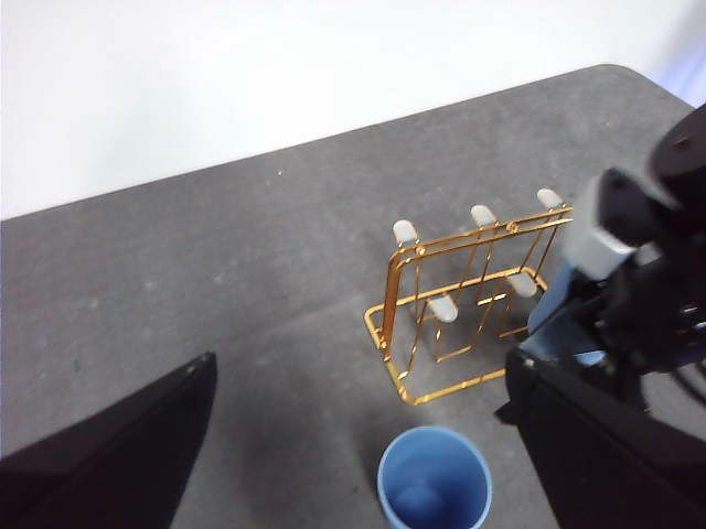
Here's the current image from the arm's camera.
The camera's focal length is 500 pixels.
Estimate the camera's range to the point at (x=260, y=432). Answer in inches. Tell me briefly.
About 19.9 inches from the camera.
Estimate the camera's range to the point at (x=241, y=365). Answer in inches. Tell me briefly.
About 21.7 inches from the camera.
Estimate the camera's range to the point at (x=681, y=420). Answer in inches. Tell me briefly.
About 20.6 inches from the camera.
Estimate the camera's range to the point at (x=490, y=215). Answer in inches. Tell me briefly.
About 19.7 inches from the camera.
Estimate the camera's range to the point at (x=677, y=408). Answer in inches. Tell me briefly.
About 20.9 inches from the camera.
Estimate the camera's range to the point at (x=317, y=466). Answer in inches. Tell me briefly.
About 19.1 inches from the camera.
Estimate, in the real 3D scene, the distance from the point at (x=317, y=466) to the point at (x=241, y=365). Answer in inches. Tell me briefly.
Around 5.5 inches, point to point.
